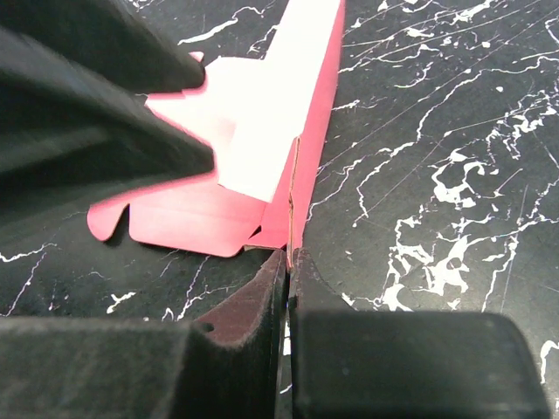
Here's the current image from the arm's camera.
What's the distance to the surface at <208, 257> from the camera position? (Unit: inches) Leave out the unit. 8.4
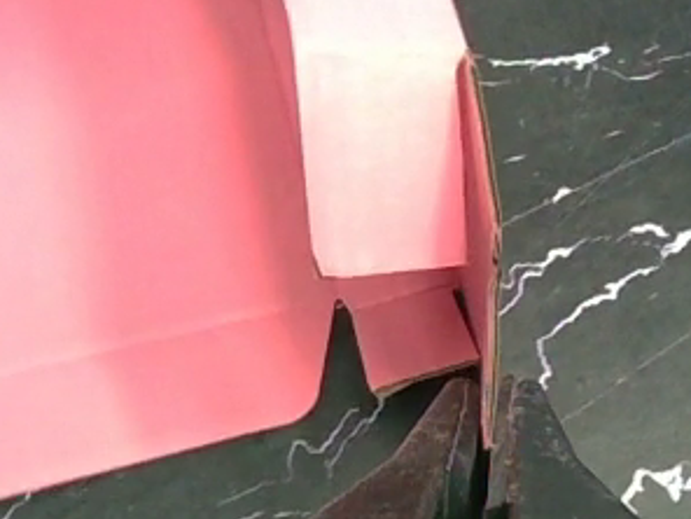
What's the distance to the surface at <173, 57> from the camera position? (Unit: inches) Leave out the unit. 8.9
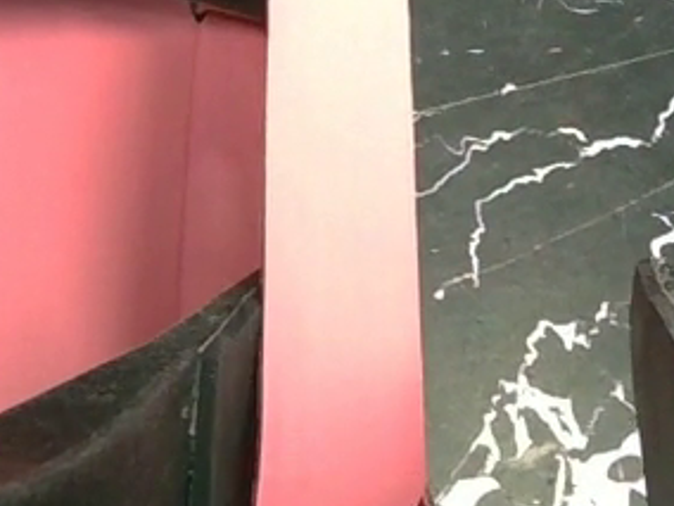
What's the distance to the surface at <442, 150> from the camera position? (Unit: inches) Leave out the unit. 9.7
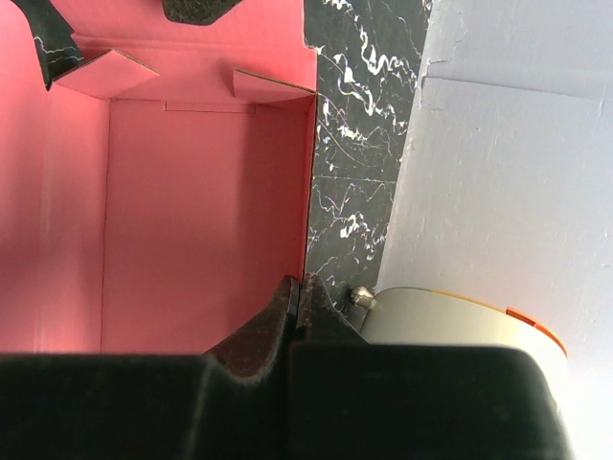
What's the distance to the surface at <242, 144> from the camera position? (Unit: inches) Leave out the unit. 6.1
